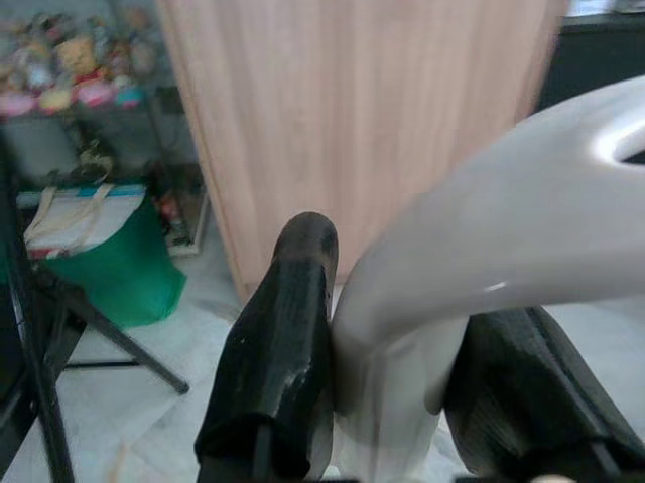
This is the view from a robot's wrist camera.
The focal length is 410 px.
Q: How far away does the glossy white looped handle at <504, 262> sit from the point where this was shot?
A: Close to 7 centimetres.
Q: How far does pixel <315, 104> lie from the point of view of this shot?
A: It's about 64 centimetres away.
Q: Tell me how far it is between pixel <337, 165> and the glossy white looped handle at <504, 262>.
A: They're about 66 centimetres apart.
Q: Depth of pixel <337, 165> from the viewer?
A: Pixel <337, 165> sits about 72 centimetres away.
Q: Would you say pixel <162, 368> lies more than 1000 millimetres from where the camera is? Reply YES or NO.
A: NO.
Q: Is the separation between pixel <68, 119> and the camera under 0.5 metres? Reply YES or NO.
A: NO.
